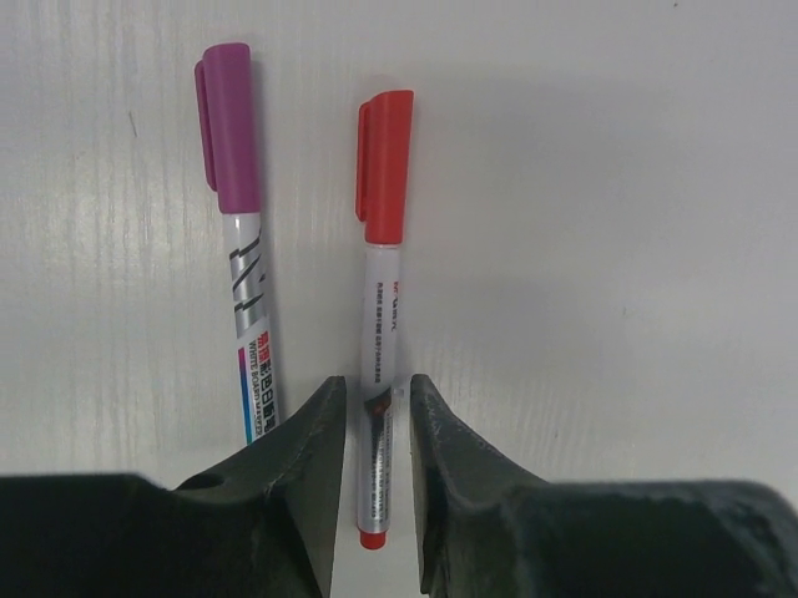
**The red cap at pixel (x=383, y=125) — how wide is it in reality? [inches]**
0.5 in or so.

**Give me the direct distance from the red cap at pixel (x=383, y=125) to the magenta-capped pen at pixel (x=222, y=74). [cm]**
My estimate is 4.2 cm.

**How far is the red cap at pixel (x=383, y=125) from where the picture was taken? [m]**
The red cap at pixel (x=383, y=125) sits about 0.129 m away.

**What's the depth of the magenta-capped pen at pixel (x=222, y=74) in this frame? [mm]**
119 mm from the camera.

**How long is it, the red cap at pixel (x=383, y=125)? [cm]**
Probably 4.0 cm.

